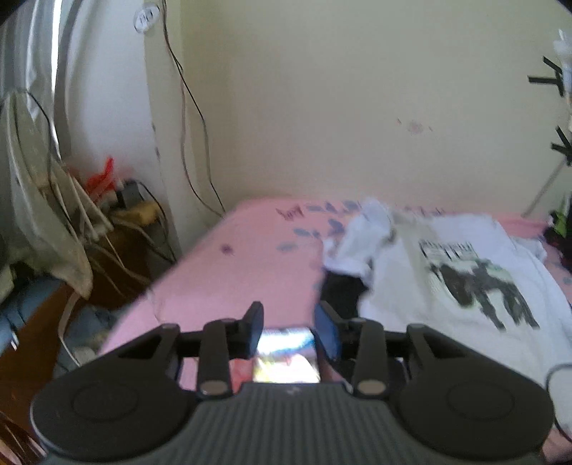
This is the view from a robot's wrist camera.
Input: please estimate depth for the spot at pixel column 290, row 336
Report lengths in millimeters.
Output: about 302 millimeters
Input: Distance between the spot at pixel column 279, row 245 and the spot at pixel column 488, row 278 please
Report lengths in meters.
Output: about 0.403 meters
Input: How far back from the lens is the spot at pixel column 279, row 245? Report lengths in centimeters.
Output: about 50.6 centimeters
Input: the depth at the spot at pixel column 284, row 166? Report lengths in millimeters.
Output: about 641 millimeters
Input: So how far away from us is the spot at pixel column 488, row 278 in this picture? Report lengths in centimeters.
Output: about 37.9 centimeters
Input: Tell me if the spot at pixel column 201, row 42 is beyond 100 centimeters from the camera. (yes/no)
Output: no
